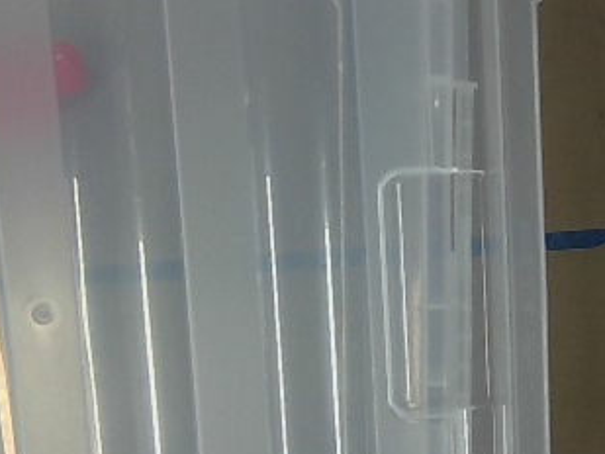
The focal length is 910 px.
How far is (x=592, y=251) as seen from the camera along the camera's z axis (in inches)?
18.91

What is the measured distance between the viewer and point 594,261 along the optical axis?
18.92 inches

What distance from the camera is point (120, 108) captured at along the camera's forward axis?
0.450m

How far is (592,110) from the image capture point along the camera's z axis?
0.476m

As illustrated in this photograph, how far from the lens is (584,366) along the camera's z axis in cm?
48.4

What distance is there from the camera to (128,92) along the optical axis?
448 mm
